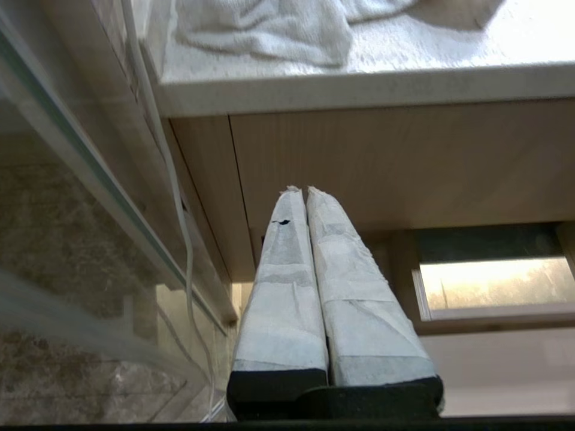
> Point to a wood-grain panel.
[426, 161]
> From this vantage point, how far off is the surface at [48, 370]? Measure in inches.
The depth is 33.1 inches.
